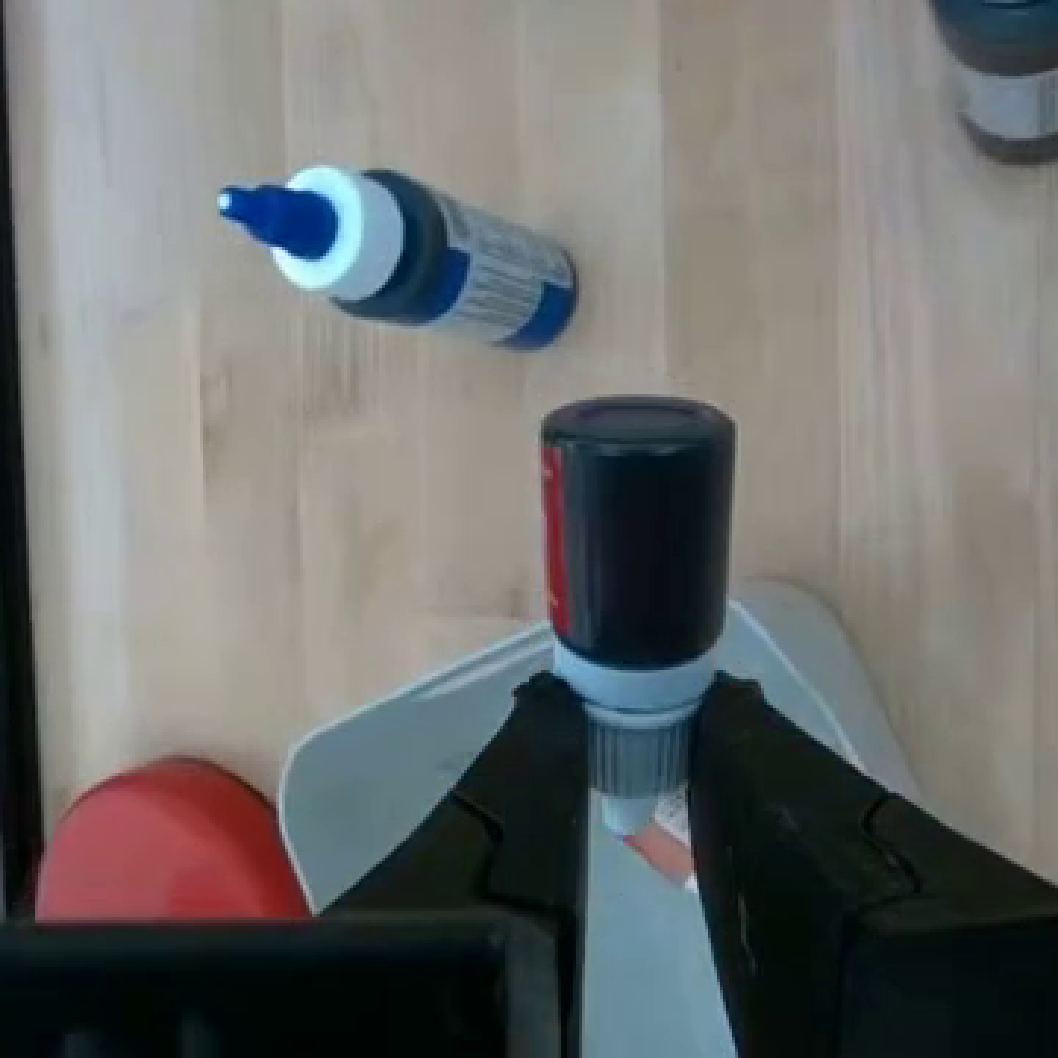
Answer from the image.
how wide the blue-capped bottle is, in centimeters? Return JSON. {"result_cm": 3.3}
